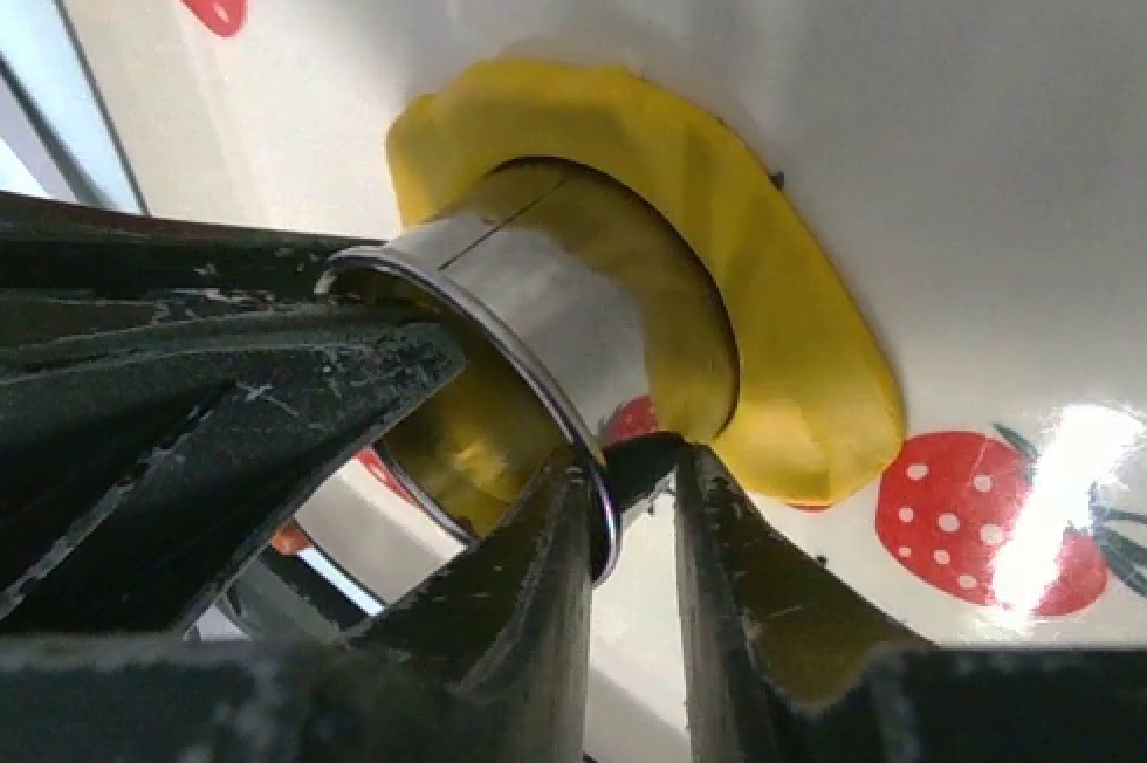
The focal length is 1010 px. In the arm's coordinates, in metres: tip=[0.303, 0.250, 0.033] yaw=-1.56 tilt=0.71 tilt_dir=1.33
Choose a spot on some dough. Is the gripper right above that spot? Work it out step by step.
Dough: at (787, 319)
Going straight down, the gripper lands at: (718, 388)
Offset right in the picture ≈ 0.013 m
Offset up in the picture ≈ 0.024 m
Picture right, in the arm's axes = (cos(yaw), sin(yaw)) = (cos(-1.56), sin(-1.56)) = (0.011, -1.000)
Picture up, in the arm's axes = (-sin(yaw), cos(yaw)) = (1.000, 0.011)
Move = offset right × picture right + offset up × picture up = 0.013 × (0.011, -1.000) + 0.024 × (1.000, 0.011) = (0.024, -0.013) m
Target = tip + move = (0.303, 0.250) + (0.024, -0.013) = (0.327, 0.237) m
Distance to move = √(0.024² + (-0.013)²) = 0.027 m
Lined up (within 0.02 m)? 0.027 ≥ 0.02, so no
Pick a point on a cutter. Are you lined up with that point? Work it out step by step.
Cutter: at (518, 284)
Going straight down, the gripper lands at: (718, 388)
Offset right in the picture ≈ -0.015 m
Offset up in the picture ≈ 0.029 m
Picture right, in the arm's axes = (cos(yaw), sin(yaw)) = (cos(-1.56), sin(-1.56)) = (0.011, -1.000)
Picture up, in the arm's axes = (-sin(yaw), cos(yaw)) = (1.000, 0.011)
Move = offset right × picture right + offset up × picture up = -0.015 × (0.011, -1.000) + 0.029 × (1.000, 0.011) = (0.029, 0.015) m
Target = tip + move = (0.303, 0.250) + (0.029, 0.015) = (0.332, 0.265) m
Distance to move = √(0.029² + 0.015²) = 0.033 m
Lined up (within 0.02 m)? 0.033 ≥ 0.02, so no
